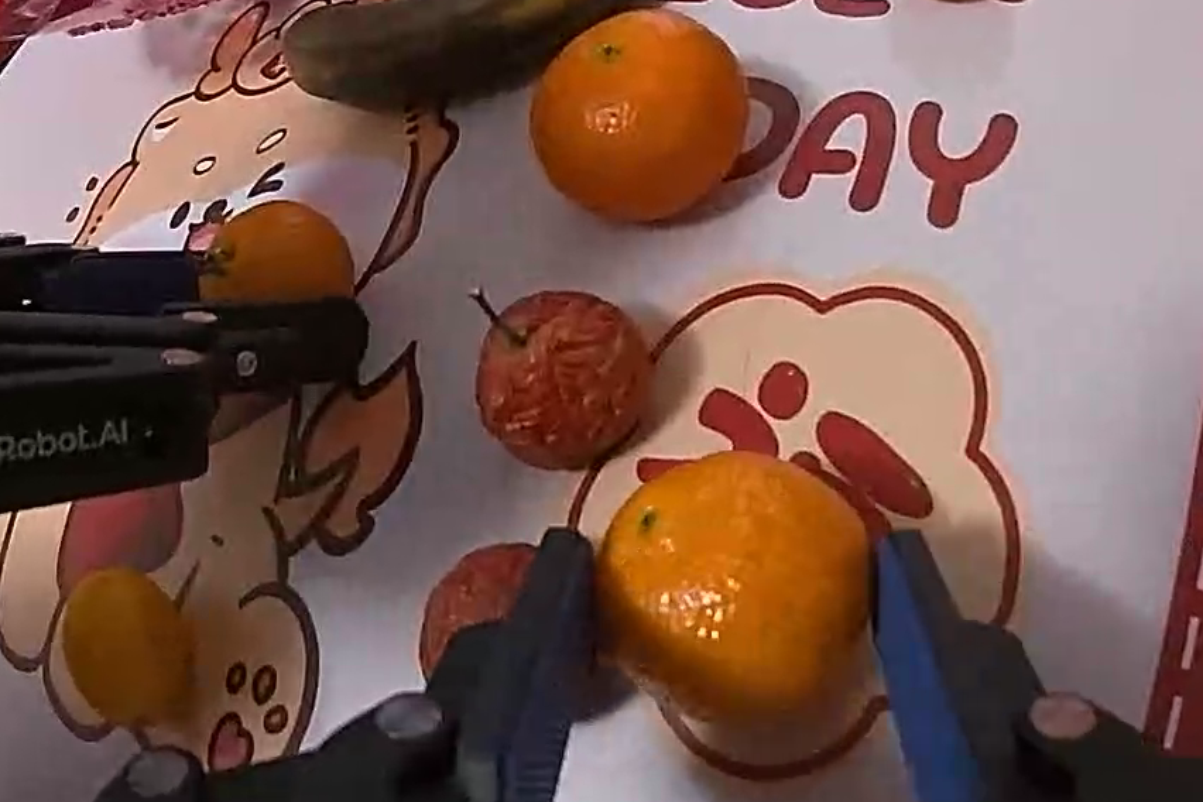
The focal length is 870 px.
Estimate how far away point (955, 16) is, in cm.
19.4
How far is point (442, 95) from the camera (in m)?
0.23
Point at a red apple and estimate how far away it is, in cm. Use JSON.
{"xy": [568, 357], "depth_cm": 14.5}
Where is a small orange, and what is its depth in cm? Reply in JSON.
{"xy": [638, 109], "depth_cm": 16.0}
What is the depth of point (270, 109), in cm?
25.0
